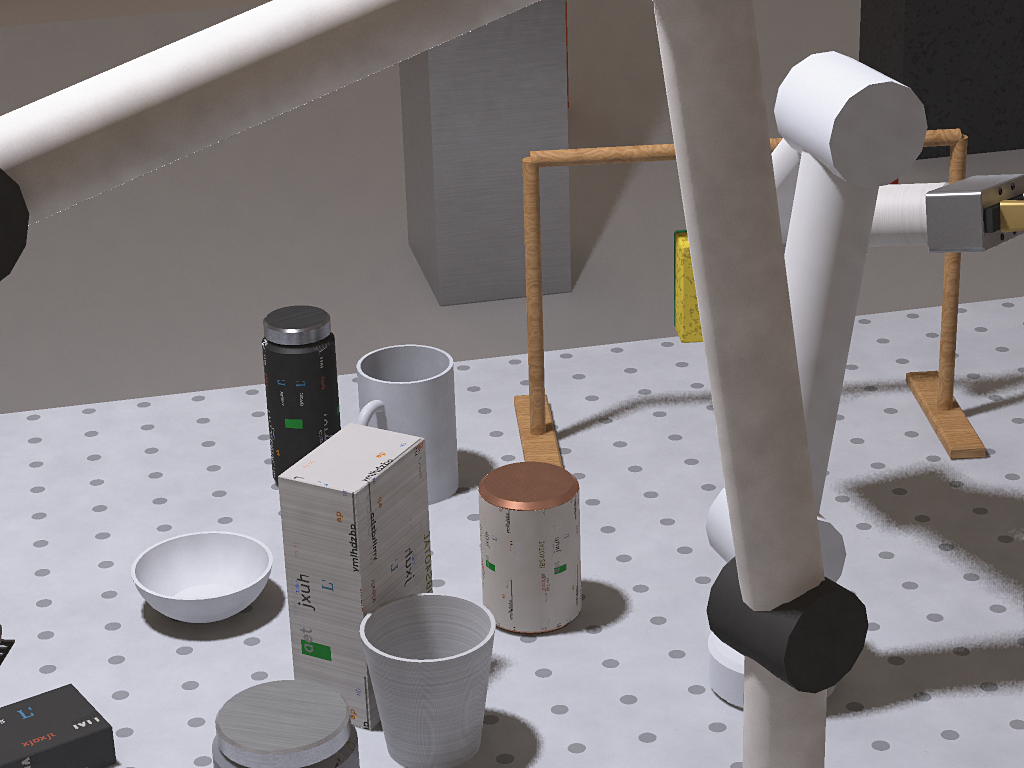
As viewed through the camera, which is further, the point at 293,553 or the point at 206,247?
the point at 206,247

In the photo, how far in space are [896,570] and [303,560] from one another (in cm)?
48.7

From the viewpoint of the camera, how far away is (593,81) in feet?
17.354

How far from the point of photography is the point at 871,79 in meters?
1.394

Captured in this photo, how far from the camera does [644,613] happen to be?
5.507 feet

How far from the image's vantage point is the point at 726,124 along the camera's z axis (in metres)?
1.158

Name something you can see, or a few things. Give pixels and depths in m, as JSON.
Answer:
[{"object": "box", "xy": [352, 551], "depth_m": 1.489}, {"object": "jar", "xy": [299, 383], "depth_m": 1.831}]

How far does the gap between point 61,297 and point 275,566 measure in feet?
8.137

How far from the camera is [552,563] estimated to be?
1630mm

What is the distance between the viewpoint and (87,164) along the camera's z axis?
1.014 metres

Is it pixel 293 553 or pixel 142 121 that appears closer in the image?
pixel 142 121

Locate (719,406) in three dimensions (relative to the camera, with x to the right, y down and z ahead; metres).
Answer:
(0.116, 0.013, 1.257)

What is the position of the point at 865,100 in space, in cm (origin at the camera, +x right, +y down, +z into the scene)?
(21.9, -17.6, 138.7)

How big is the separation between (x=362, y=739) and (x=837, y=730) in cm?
32.4

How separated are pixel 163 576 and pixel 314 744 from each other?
43.1 centimetres

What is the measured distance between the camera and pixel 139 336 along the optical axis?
12.982ft

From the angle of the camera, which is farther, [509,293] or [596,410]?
[509,293]

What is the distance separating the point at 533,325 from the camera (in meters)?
1.895
